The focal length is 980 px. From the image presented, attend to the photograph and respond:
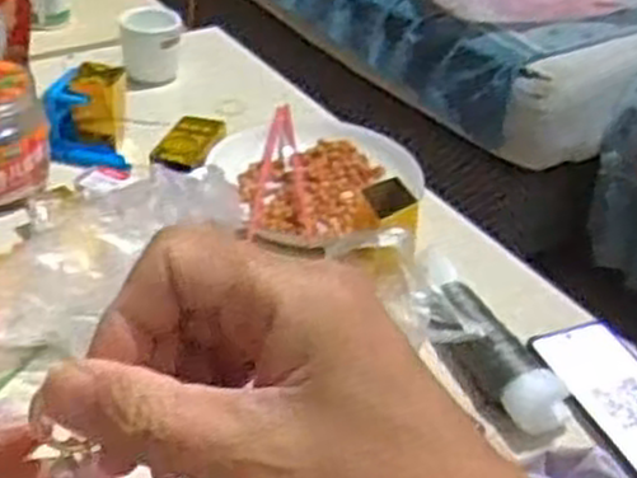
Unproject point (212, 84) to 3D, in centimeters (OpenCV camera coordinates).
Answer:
(-12.0, -17.5, 111.6)

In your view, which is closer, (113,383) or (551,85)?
(113,383)

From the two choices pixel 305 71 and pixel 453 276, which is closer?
pixel 453 276

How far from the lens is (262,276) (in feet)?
0.863

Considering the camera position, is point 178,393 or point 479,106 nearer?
point 178,393

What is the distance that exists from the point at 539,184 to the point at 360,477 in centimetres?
120.2

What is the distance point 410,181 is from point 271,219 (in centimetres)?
13.1

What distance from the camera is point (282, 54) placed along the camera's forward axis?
1781 millimetres

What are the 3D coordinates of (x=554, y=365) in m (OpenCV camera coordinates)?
(0.177, 0.095, 0.731)

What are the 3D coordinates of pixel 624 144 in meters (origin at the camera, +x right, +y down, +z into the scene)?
(0.424, -0.131, 1.331)

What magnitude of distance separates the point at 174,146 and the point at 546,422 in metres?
0.415

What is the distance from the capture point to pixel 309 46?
5.563 feet

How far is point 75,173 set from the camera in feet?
2.996

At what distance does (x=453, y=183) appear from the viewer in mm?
1486

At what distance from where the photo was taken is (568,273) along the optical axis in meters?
1.448

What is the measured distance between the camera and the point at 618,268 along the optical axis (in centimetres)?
139.7

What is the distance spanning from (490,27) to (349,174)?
1.961 ft

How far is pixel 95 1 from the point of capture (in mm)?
1175

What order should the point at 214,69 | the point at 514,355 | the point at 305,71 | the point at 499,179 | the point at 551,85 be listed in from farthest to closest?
the point at 305,71, the point at 499,179, the point at 551,85, the point at 214,69, the point at 514,355

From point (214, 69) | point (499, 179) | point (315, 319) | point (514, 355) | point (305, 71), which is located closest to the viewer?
point (315, 319)

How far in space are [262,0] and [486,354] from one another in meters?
1.194

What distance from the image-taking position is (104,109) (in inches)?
36.05

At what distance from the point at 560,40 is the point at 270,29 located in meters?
0.638
